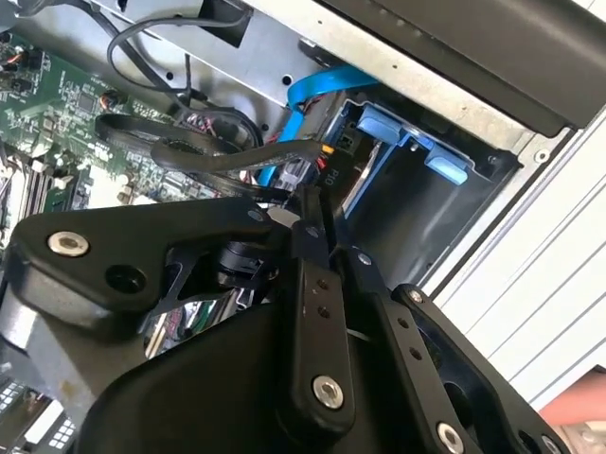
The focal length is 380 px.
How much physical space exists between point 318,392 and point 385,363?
0.081ft

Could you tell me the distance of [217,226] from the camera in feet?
0.329

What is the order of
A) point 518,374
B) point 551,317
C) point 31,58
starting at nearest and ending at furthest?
point 31,58 → point 551,317 → point 518,374

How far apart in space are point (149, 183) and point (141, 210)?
0.787ft

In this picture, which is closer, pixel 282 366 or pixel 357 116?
pixel 282 366

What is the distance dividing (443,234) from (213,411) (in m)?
0.141

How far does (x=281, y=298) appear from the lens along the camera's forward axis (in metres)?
0.093

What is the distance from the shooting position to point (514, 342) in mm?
373

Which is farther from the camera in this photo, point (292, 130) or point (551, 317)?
point (551, 317)

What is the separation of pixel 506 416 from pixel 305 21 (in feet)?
0.404

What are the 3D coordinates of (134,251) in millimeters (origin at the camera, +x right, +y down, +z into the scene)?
(-35, 5, 78)

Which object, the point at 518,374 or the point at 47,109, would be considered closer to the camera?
the point at 47,109

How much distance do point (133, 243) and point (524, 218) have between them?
33.0cm

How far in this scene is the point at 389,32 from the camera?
12.0 cm

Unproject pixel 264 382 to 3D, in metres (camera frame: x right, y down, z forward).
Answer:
(-0.007, 0.030, 0.071)

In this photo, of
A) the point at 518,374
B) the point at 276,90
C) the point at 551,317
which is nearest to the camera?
the point at 276,90

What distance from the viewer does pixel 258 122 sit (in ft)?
0.953

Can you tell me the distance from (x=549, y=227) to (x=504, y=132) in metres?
0.239

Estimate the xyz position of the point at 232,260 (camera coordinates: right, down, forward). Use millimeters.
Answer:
(-20, 10, 107)

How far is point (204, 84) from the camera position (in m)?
0.282

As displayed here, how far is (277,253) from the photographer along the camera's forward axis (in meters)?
0.112

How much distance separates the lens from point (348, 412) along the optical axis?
64 mm

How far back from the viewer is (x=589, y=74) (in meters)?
0.121
